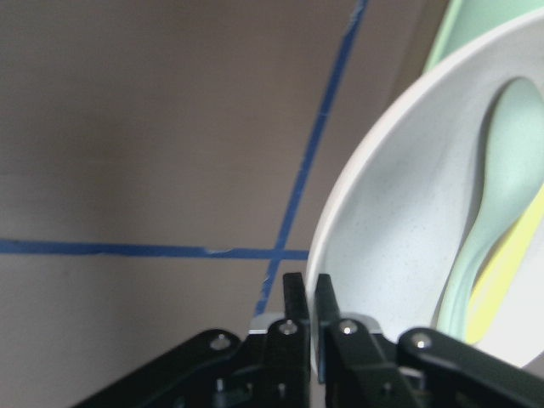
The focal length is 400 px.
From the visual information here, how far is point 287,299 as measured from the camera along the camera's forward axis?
13.4cm

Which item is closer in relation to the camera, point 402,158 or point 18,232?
point 402,158

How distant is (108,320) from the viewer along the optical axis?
0.299m

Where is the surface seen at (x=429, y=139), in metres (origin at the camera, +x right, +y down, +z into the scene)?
(0.065, -0.027, 0.171)

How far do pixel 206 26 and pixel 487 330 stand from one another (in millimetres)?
249

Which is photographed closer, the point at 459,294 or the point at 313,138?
the point at 459,294

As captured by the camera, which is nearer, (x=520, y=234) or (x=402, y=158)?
(x=402, y=158)

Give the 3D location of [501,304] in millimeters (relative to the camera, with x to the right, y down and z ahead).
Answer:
(133, 61, 238)

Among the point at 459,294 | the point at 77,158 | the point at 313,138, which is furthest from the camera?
the point at 313,138

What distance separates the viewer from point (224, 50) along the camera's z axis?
249 mm

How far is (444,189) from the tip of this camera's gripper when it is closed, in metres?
0.087

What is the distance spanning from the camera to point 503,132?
18.3cm

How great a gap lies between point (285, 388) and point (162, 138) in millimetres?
209

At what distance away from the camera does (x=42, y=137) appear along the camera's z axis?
0.233 m

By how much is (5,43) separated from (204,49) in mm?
105

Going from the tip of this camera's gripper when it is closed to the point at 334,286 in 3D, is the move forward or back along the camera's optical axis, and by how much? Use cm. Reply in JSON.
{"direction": "forward", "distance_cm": 2.5}

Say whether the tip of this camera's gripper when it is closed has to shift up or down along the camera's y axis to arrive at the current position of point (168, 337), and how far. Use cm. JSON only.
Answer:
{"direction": "down", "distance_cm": 7.2}

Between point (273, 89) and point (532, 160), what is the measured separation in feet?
0.523

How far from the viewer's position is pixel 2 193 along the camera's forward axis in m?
0.238

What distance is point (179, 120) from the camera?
0.257 metres

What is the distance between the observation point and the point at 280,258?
33.5cm

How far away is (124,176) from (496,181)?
0.218m

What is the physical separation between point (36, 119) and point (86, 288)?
122 millimetres

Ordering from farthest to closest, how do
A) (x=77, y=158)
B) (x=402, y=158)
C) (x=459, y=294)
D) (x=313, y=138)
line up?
(x=313, y=138) > (x=77, y=158) > (x=459, y=294) > (x=402, y=158)

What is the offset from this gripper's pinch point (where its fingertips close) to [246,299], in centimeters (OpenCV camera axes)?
(-4.0, 4.4, 18.0)

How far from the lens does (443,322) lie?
223 millimetres

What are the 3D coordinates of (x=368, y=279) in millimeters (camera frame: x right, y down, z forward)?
(44, 38, 195)
